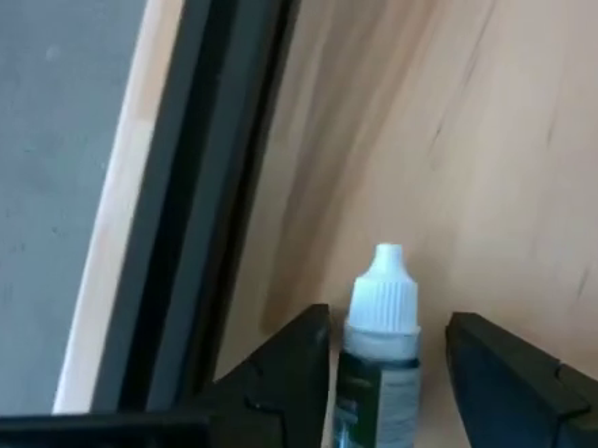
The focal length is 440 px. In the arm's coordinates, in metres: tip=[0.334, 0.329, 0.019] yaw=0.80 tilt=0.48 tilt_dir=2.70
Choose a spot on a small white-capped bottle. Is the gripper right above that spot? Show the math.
Small white-capped bottle: at (377, 356)
Where the gripper would land: (394, 327)
Gap right in the picture ≈ -0.002 m
Gap up in the picture ≈ -0.005 m
Picture right, in the arm's axes = (cos(yaw), sin(yaw)) = (cos(0.80), sin(0.80)) = (0.697, 0.717)
Picture up, in the arm's axes = (-sin(yaw), cos(yaw)) = (-0.717, 0.697)
Move = gap right × picture right + gap up × picture up = -0.002 × (0.697, 0.717) + (-0.005) × (-0.717, 0.697) = (0.002, -0.005) m
New position = tip + move = (0.334, 0.329) + (0.002, -0.005) = (0.336, 0.324) m
Length of the move = √(0.002² + (-0.005)²) = 0.005 m
Lined up (within 0.02 m)? 0.005 < 0.02, so yes
